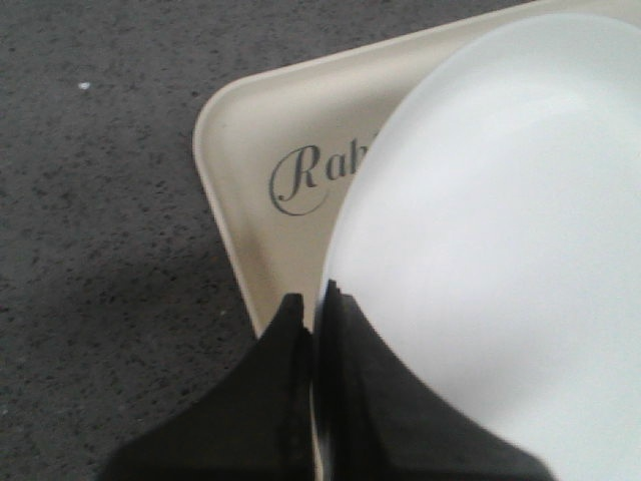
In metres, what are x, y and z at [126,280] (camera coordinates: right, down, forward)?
(-0.084, 0.027, 0.212)

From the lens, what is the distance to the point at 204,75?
0.240 metres

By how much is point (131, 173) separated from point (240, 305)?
0.077m

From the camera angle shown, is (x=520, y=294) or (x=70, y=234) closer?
(x=520, y=294)

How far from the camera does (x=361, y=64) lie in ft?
0.831

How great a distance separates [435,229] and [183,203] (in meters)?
0.124

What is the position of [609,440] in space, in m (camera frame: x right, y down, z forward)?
(0.098, 0.075, 0.168)

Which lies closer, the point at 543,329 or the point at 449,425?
the point at 449,425

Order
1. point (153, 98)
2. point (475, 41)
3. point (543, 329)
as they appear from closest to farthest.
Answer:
point (475, 41), point (543, 329), point (153, 98)

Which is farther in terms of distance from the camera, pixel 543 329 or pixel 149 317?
pixel 149 317

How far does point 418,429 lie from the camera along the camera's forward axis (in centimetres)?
6.7

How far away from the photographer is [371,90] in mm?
255

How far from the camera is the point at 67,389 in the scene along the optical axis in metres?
0.198

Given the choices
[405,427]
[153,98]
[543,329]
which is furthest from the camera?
[153,98]

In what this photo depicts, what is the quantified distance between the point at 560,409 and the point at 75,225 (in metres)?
0.200

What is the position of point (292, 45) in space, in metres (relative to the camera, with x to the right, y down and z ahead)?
(-0.015, -0.089, 0.254)

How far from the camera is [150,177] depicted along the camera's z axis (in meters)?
0.224

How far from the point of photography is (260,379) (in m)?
0.081

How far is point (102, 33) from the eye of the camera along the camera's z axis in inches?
9.22

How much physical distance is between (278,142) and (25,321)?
0.132 m

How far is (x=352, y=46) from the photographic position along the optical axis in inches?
10.24

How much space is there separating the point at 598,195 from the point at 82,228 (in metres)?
0.201

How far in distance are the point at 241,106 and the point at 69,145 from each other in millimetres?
78
